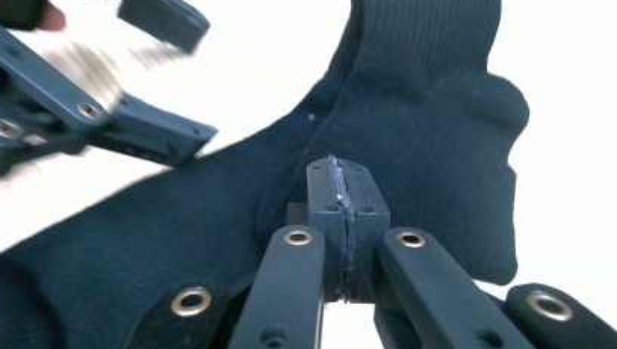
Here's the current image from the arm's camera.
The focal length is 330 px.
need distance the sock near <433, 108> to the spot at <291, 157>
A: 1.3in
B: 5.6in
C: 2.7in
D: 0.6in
C
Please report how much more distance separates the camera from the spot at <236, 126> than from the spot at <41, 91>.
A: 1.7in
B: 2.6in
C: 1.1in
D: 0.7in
B
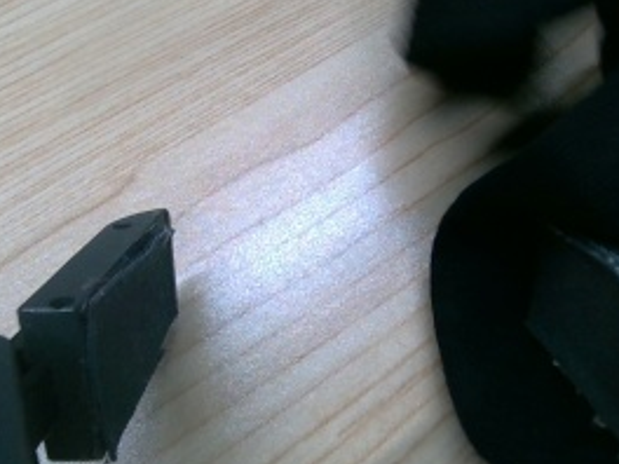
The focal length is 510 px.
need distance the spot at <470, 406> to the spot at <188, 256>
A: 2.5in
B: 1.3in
A
